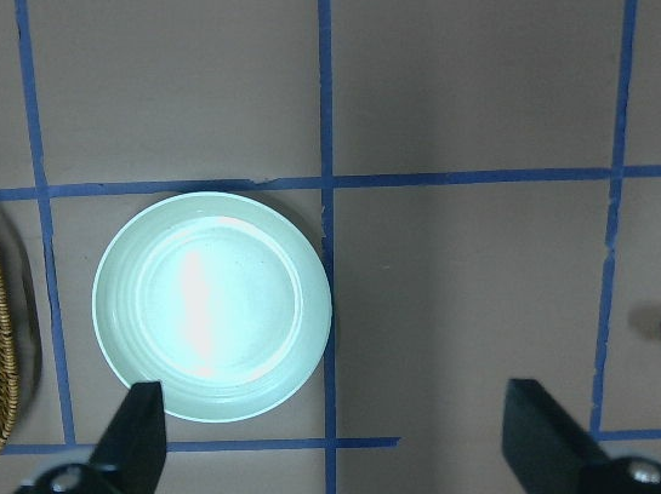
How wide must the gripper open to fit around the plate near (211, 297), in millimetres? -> Around 198 millimetres, I'd say.
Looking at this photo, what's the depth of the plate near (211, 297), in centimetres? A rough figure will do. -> 49 centimetres, roughly.
